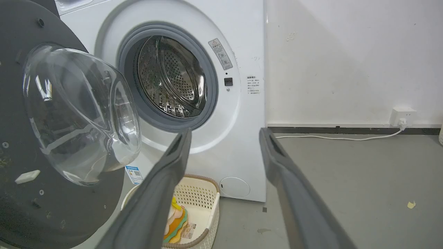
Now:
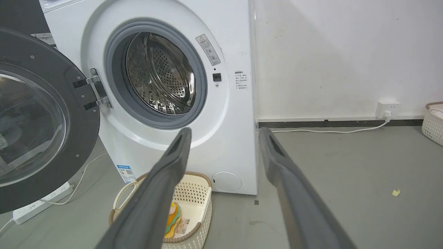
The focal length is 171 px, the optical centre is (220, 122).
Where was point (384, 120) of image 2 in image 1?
[398, 128]
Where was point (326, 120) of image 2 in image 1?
[337, 126]
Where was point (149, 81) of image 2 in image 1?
[159, 84]
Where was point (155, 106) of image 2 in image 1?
[164, 108]
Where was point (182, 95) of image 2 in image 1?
[192, 98]
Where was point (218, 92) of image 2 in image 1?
[229, 97]
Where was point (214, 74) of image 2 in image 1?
[225, 79]
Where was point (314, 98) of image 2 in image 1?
[326, 103]
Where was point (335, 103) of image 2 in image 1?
[348, 110]
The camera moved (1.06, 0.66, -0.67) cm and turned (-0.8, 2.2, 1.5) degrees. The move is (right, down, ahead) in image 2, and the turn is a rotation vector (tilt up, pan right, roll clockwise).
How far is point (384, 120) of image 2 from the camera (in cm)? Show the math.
In image 1: (398, 128)
Lens distortion: too large to triangulate
Depth ≈ 91.4 cm
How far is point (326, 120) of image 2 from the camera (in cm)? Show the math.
In image 1: (337, 126)
Lens distortion: small
Corrected for the turn = (337, 126) rotated by (0.8, -2.2, -1.5) degrees = (328, 121)
Parallax in x = 328 - 326 = 2 px, too small to triangulate
Depth ≈ 99.5 cm
